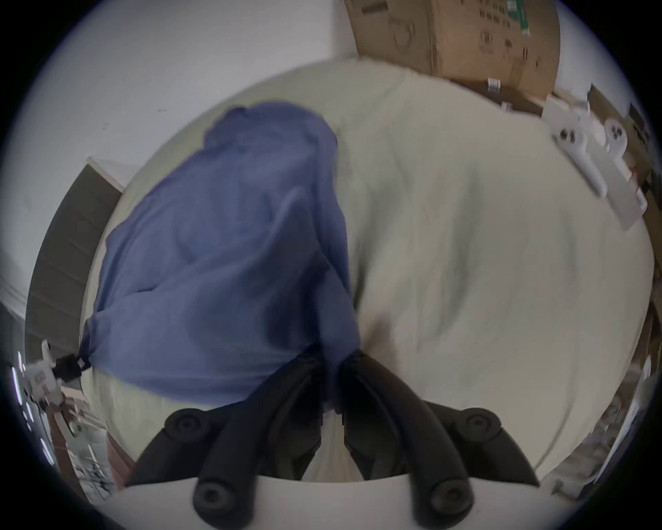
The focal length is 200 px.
Q1. So how far away from us is point <418, 292> in this picture, in millimeters? Tell me briefly.
A1. 106 millimetres, roughly.

Q2. What's the distance from my viewpoint to point <444, 251>, in millimeters? Tell me briefly.
A2. Roughly 110 millimetres from the viewpoint.

Q3. Compute the depth of point <386, 121> in camera coordinates. (Unit: millimeters) Answer in a sentence.
A3. The depth is 178 millimetres.

